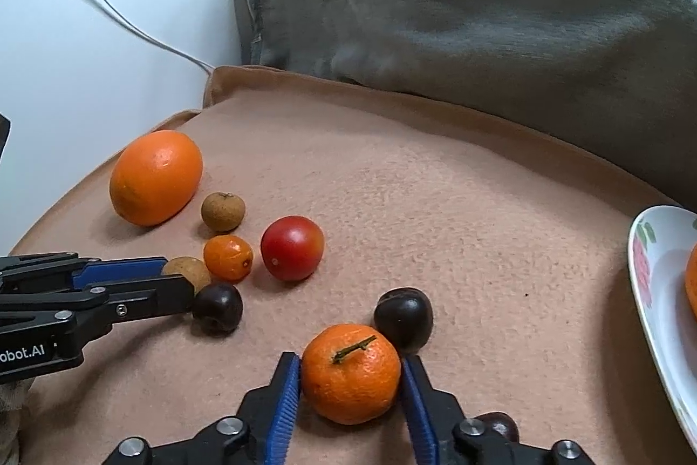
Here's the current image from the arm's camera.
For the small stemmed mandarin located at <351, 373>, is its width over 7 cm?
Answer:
no
